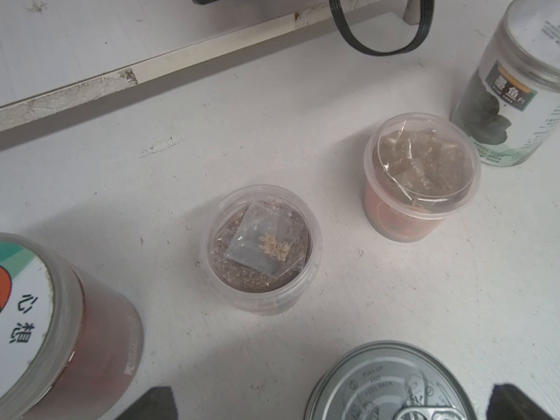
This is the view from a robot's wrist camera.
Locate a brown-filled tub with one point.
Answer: <260, 248>
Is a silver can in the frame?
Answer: Yep
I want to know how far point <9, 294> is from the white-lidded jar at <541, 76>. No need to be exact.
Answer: ~325 mm
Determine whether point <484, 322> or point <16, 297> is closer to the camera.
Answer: Point <16, 297>
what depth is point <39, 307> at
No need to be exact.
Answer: ~156 mm
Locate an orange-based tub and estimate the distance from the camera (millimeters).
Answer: <421, 177>, 208 mm
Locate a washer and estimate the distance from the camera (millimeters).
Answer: Not in frame
